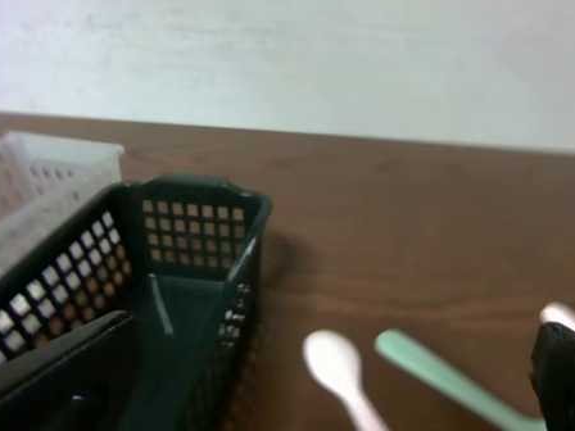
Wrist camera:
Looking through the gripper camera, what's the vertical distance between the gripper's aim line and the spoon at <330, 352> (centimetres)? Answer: 14.7 centimetres down
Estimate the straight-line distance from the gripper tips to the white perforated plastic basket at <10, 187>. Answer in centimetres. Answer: around 40.8 centimetres
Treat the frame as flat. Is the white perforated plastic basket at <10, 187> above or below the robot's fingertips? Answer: above
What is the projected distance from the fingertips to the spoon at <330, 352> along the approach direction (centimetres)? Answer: around 14.8 centimetres
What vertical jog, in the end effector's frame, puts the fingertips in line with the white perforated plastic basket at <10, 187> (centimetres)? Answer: 7.6 centimetres down
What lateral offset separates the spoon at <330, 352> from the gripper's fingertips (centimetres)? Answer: 0.3 centimetres left
